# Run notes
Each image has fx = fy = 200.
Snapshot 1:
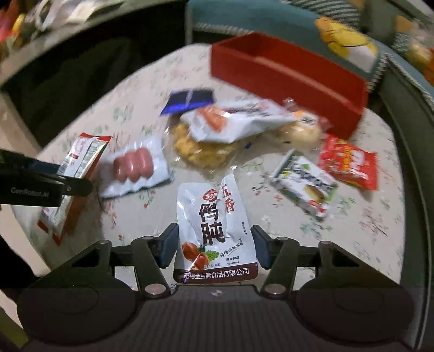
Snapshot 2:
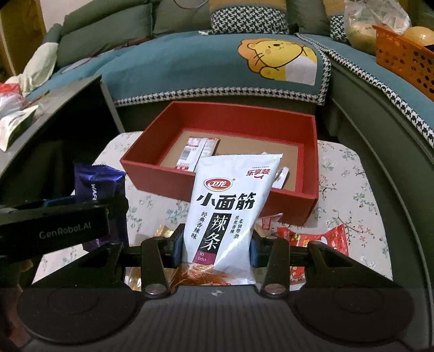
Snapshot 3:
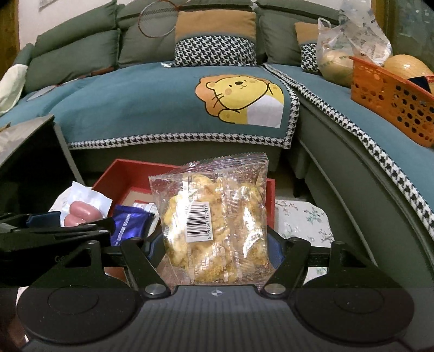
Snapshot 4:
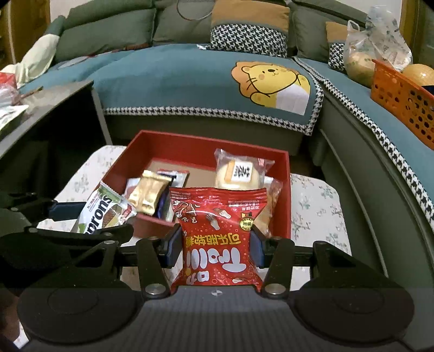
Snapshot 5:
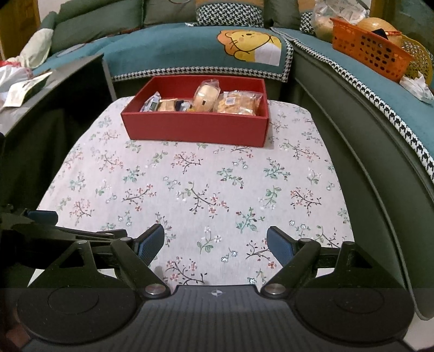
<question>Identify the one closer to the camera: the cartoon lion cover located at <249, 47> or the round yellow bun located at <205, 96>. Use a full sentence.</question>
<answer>Looking at the cartoon lion cover located at <249, 47> and the round yellow bun located at <205, 96>, the camera sits closer to the round yellow bun.</answer>
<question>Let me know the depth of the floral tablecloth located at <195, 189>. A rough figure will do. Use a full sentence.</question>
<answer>From the lens, the floral tablecloth located at <195, 189> is about 0.32 m away.</answer>
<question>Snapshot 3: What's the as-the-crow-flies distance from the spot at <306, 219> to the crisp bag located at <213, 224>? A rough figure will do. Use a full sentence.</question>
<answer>Measured point to point, the spot at <306, 219> and the crisp bag located at <213, 224> are 0.26 m apart.</answer>
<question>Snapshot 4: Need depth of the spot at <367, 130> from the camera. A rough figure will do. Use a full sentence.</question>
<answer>The z-distance from the camera to the spot at <367, 130> is 0.34 m.</answer>
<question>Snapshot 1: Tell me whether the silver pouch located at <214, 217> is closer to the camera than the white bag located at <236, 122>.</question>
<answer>yep</answer>
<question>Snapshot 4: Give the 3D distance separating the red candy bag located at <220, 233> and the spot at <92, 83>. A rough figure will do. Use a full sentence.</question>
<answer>Between the red candy bag located at <220, 233> and the spot at <92, 83>, the distance is 0.61 m.</answer>
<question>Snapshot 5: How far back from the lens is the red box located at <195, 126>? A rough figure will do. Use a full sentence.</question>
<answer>The red box located at <195, 126> lies at roughly 0.36 m from the camera.</answer>
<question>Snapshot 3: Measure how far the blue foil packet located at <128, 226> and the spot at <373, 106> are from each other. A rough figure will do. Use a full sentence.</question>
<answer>The distance separating the blue foil packet located at <128, 226> and the spot at <373, 106> is roughly 0.57 m.</answer>
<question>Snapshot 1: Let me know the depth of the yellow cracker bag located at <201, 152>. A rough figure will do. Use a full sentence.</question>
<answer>The photo places the yellow cracker bag located at <201, 152> at a depth of 0.23 m.</answer>
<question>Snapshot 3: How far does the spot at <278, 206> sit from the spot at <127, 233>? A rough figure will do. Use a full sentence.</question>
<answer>The distance of the spot at <127, 233> from the spot at <278, 206> is about 0.25 m.</answer>
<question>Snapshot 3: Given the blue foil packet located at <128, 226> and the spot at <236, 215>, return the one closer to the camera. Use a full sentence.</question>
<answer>Between the blue foil packet located at <128, 226> and the spot at <236, 215>, the one more in the foreground is the spot at <236, 215>.</answer>
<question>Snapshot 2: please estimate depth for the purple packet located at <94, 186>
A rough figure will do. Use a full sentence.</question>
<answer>The camera sees the purple packet located at <94, 186> at a depth of 0.17 m.</answer>
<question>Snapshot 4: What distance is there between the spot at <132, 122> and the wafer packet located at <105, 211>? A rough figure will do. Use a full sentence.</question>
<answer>The real-world distance between the spot at <132, 122> and the wafer packet located at <105, 211> is approximately 0.50 m.</answer>
